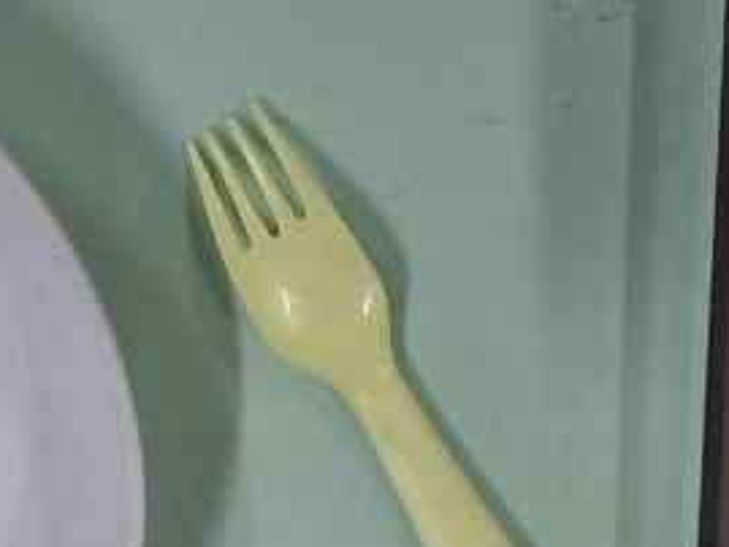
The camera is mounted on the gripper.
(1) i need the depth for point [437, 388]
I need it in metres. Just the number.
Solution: 0.254
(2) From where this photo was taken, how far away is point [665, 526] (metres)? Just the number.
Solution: 0.255
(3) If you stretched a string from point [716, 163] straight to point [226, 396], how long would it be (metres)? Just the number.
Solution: 0.106
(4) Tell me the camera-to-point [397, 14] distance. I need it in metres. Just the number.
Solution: 0.240
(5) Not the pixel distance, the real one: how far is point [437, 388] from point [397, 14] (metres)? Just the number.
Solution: 0.074
